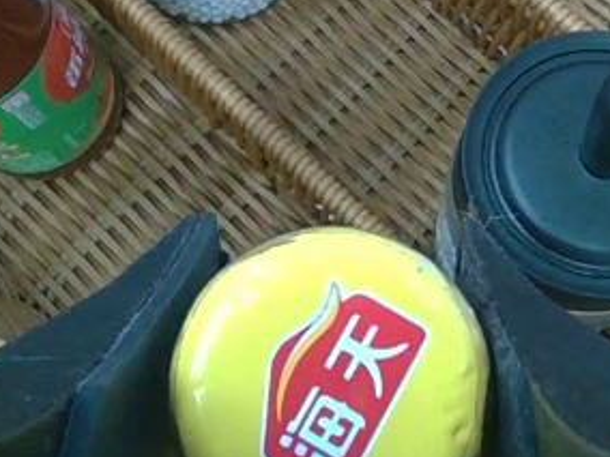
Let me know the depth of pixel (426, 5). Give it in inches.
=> ~12.8 inches
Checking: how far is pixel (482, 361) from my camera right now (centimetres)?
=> ~9.6 centimetres
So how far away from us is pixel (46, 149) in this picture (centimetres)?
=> ~28.5 centimetres
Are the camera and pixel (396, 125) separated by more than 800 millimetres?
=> no
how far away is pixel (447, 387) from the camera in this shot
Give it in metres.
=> ~0.094 metres
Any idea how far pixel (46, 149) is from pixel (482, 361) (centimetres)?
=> ~21.6 centimetres
